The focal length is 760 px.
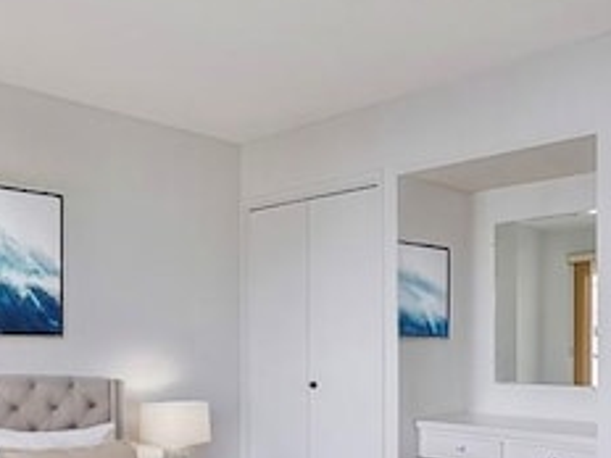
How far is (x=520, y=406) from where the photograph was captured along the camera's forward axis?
4.52 meters

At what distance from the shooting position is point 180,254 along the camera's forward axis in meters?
4.54

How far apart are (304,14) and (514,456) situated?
239 centimetres

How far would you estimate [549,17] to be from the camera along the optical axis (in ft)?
11.2

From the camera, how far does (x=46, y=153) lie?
3.87 meters

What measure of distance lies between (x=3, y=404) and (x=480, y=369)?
2.84 metres

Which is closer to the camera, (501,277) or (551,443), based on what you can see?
(551,443)

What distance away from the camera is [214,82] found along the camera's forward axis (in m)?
3.94

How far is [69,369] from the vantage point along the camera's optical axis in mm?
3783

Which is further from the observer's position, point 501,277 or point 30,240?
point 501,277

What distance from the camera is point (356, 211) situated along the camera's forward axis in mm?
4468

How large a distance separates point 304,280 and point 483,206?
1.17 m

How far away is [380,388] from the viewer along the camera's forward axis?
4206 millimetres

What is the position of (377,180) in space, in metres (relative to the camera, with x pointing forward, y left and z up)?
(4.38, -0.37, 0.25)

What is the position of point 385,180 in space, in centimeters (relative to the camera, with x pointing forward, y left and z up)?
(435, -41, 24)

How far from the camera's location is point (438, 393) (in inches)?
178

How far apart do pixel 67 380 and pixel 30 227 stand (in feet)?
2.63

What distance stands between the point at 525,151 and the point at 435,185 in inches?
29.0

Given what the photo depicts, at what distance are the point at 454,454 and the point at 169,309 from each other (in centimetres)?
180

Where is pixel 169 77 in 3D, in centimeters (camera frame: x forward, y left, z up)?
(382, 69, 73)
